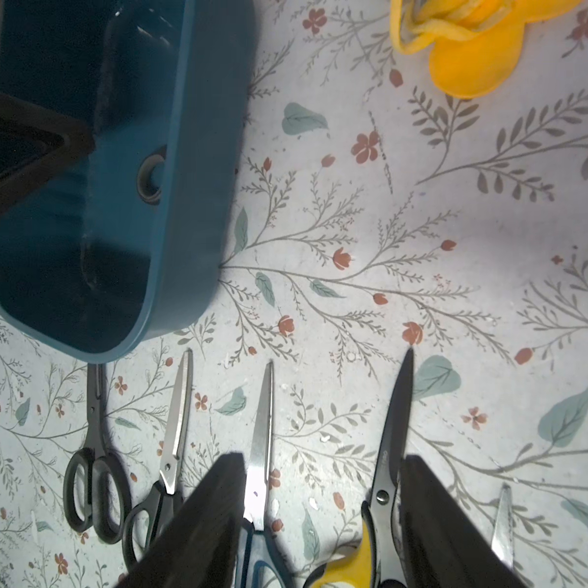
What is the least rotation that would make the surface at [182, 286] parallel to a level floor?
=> ~79°
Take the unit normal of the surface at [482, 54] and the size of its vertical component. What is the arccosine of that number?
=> ~6°
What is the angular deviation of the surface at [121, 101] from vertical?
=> ~89°
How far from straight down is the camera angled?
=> ~27°
